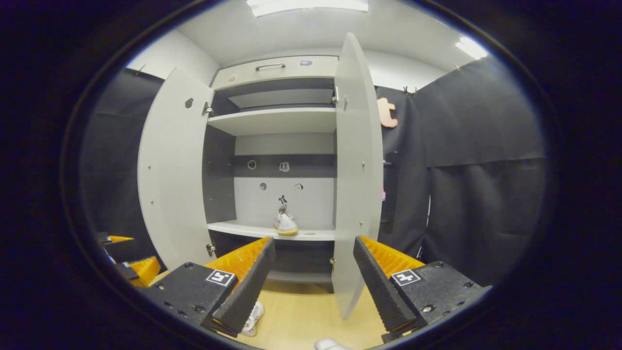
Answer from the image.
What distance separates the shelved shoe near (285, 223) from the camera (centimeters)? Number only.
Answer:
47.2
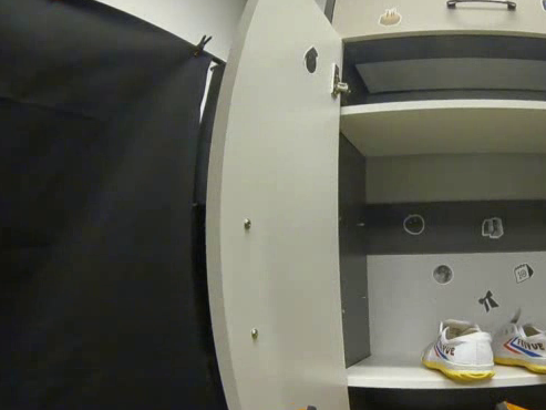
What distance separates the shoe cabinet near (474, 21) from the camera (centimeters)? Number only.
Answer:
44.3
